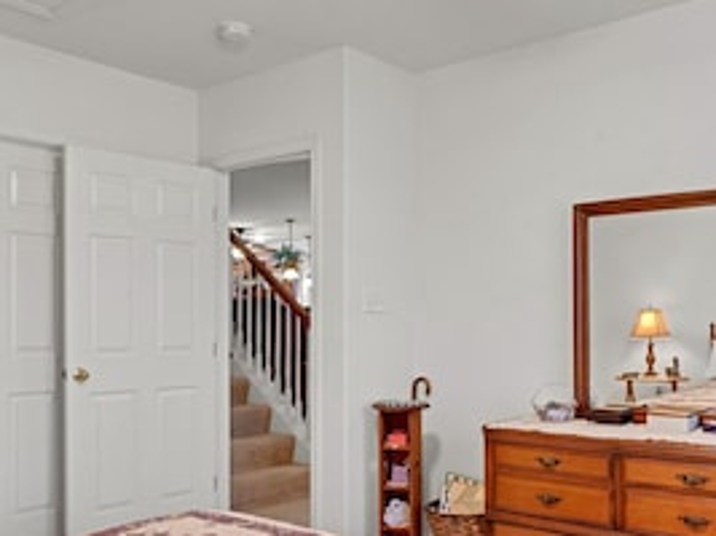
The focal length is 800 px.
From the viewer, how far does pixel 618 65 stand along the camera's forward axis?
11.6 ft

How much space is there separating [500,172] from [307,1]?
1.23 metres

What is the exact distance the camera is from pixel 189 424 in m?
4.42

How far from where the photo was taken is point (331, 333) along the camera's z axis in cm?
389

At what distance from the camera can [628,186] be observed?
3.49 metres

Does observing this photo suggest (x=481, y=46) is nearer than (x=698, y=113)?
No

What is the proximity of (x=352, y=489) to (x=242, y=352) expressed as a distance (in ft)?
8.74

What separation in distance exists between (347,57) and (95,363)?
195 centimetres

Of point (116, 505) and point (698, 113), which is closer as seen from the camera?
point (698, 113)

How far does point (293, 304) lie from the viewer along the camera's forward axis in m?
6.09

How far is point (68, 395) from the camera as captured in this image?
397 centimetres

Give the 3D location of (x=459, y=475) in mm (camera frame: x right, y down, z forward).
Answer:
(527, 1062, 3956)

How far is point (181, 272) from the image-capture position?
14.6 feet

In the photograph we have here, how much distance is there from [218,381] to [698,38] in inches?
119

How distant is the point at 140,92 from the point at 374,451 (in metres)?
2.29

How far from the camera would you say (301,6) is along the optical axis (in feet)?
11.4

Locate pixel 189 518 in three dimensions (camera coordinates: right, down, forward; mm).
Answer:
(-477, 724, 2290)

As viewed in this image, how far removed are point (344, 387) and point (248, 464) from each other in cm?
188

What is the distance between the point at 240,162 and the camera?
4.49m

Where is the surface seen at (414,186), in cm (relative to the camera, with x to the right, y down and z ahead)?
(32, -43, 432)

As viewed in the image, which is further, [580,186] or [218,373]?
[218,373]
